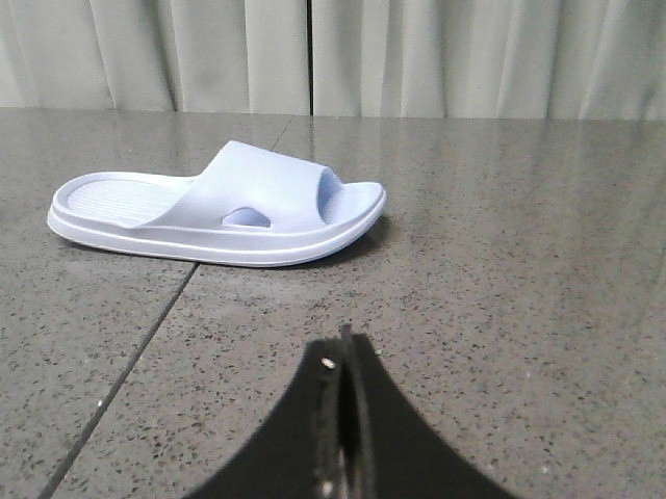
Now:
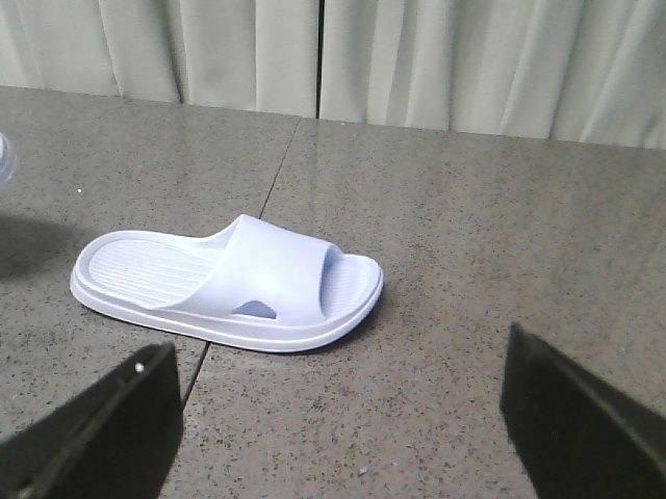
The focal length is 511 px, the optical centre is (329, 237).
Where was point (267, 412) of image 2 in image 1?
[264, 312]
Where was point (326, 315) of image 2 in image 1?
[326, 222]
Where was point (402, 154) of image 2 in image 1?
[399, 133]
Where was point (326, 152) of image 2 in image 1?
[321, 134]
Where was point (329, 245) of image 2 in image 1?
[325, 168]
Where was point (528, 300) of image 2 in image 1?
[547, 221]
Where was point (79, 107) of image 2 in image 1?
[73, 117]
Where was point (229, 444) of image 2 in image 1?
[219, 338]
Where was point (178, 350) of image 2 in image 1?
[163, 270]
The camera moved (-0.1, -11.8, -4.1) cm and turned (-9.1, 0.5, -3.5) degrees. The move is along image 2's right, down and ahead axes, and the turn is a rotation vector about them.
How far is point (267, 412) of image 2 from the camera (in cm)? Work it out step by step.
Match in image 1: (264, 312)
Lens distortion: small
Corrected for the turn = (264, 312) rotated by (9.1, -0.5, 3.5) degrees = (258, 226)
Disparity in y = 226 − 412 = -186 px
Pixels from centre = 226 − 237 = -11 px
Depth = (focal length × move down − pixels from centre × move ahead) / disparity = (511 × (-11.8) − (-11) × (-4.1)) / (-186) = (-6029.8 − 45.1) / (-186) = -6074.9 / (-186) = 32.7 cm
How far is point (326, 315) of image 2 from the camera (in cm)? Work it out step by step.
Match in image 1: (326, 222)
Lens distortion: small
Corrected for the turn = (326, 222) rotated by (9.1, -0.5, 3.5) degrees = (325, 139)
Disparity in y = 139 − 315 = -176 px
Pixels from centre = 139 − 237 = -98 px
Depth = (focal length × move down − pixels from centre × move ahead) / disparity = (511 × (-11.8) − (-98) × (-4.1)) / (-176) = (-6029.8 − 401.8) / (-176) = -6431.6 / (-176) = 36.5 cm
